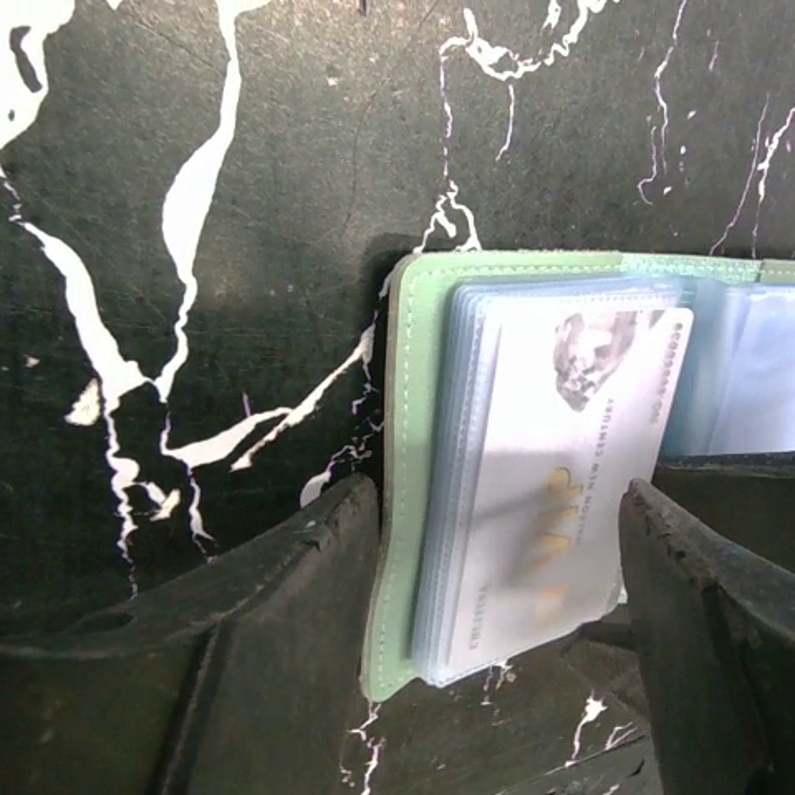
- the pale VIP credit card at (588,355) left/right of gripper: right
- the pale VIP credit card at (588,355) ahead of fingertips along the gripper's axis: 2.2 centimetres
